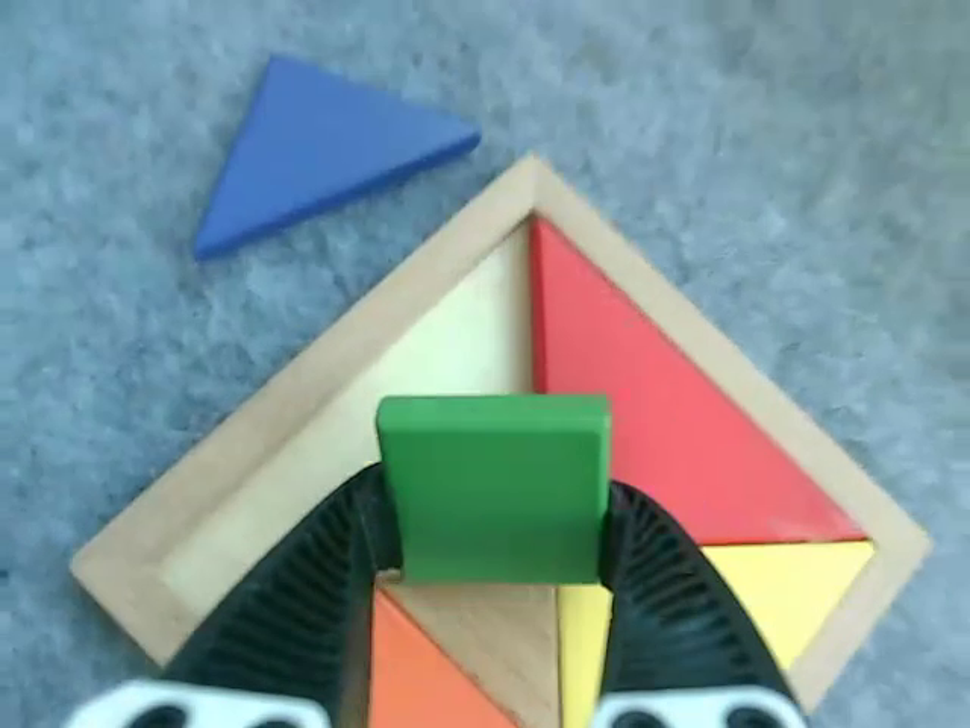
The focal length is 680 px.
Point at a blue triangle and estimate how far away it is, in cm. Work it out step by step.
Pixel: (311, 153)
Opposite edges: (281, 56), (342, 204)
Apparent size = √((342 - 281)² + (204 - 56)²) = 160 px
Actual size ≈ 3.3 cm
Distance from the camera = focal length · actual size / apparent size = 680 · 3.3 / 160 = 14.0 cm
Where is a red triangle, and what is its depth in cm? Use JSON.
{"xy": [650, 408], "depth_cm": 14.1}
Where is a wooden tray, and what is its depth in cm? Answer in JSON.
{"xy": [302, 385], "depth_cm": 13.2}
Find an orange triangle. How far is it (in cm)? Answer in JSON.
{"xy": [419, 674], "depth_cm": 12.5}
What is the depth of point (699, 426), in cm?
14.2
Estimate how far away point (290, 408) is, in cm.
13.1
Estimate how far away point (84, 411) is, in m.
0.132
